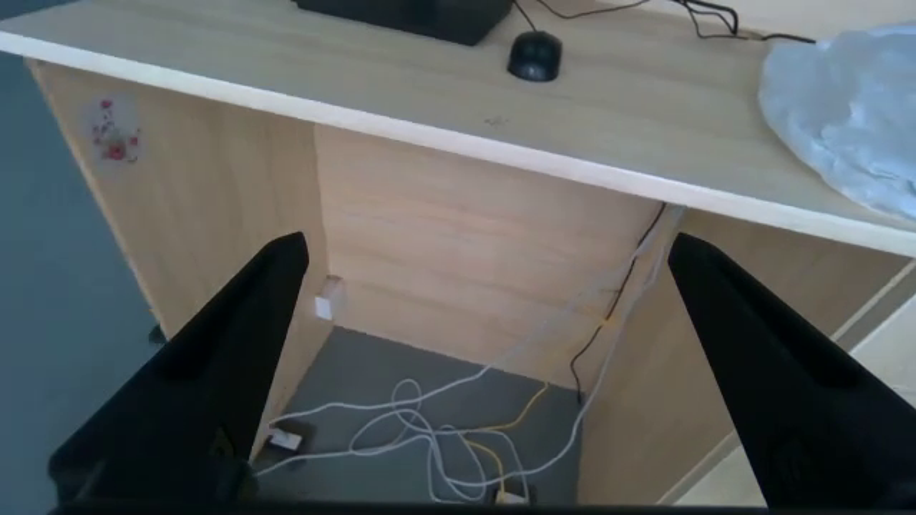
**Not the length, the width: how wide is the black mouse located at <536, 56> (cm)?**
approximately 4.8 centimetres

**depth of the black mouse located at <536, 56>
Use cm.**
approximately 45.3 centimetres

